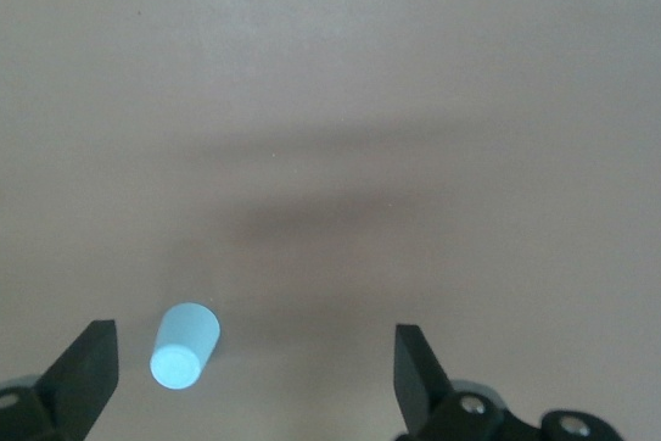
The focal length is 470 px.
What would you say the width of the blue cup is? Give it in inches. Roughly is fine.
3 inches
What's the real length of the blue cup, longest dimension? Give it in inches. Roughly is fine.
4 inches
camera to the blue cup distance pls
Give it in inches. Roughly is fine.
21 inches
